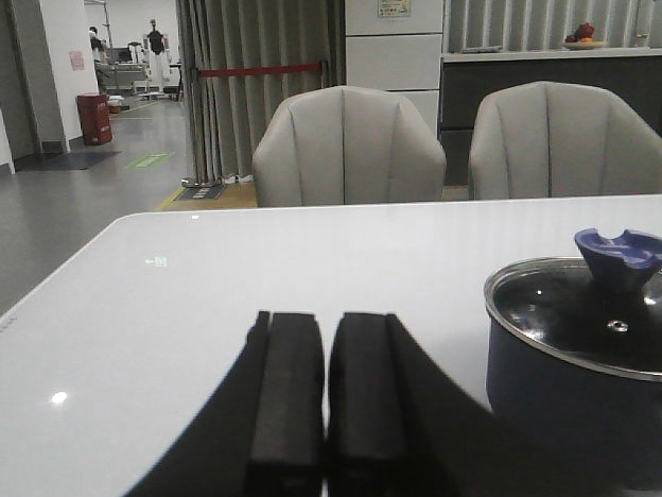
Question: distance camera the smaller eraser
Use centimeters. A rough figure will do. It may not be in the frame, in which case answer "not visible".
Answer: not visible

